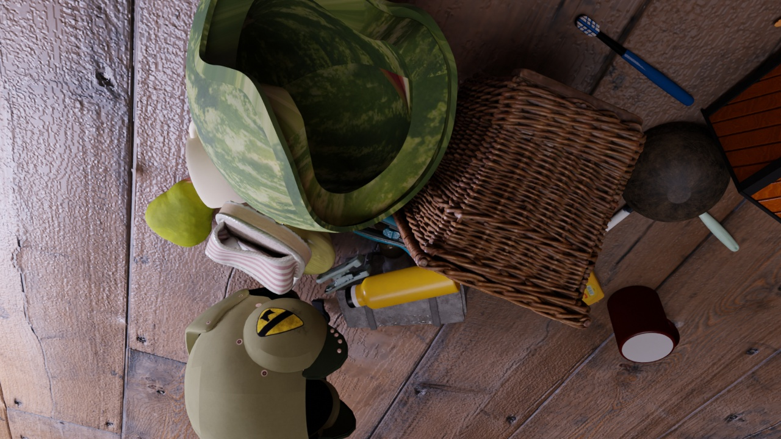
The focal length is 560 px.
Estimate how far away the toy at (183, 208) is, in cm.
75.9
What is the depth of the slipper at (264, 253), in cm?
65.1
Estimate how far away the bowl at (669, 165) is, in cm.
64.0
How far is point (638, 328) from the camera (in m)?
0.77
